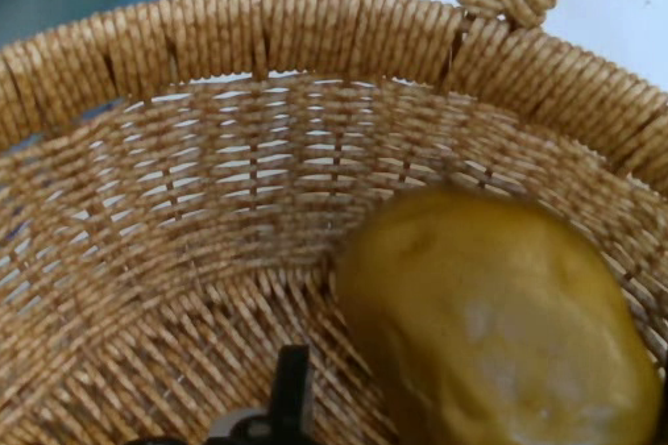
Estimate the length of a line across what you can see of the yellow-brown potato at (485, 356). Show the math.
Actual size: about 6.1 cm
Opposite edges: (387, 399), (622, 297)
Size in pixels = sqrt((622 - 387)^2 + (399 - 297)^2) = 256 px
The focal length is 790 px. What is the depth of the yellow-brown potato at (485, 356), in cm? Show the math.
Distance = focal length * actual size / size in pixels = 790 * 6.1 / 256 = 18.8 cm
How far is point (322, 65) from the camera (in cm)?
20.0
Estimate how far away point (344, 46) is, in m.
0.196
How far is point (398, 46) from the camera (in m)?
0.194
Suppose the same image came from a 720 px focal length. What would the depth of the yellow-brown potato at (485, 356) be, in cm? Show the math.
Distance = focal length * actual size / size in pixels = 720 * 6.1 / 256 = 17.2 cm
